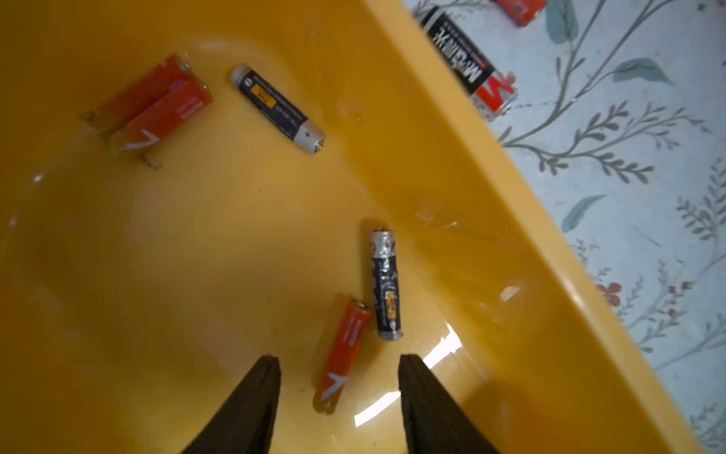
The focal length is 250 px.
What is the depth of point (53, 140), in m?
0.096
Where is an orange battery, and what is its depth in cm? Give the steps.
Location: (356, 317)
Endpoints: (322, 412), (361, 303)
Apparent size = √((361 - 322)² + (412 - 303)²) = 116 px
Physical size ≈ 4.5 cm
Depth = focal length × physical size / apparent size = 250 × 4.5 / 116 = 9.7 cm
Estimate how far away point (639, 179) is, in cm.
10.7
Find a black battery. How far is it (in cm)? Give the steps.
Location: (381, 237)
Endpoints: (381, 228), (390, 340)
Apparent size = √((390 - 381)² + (340 - 228)²) = 112 px
Physical size ≈ 4.1 cm
Depth = focal length × physical size / apparent size = 250 × 4.1 / 112 = 9.2 cm
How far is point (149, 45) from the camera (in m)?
0.095
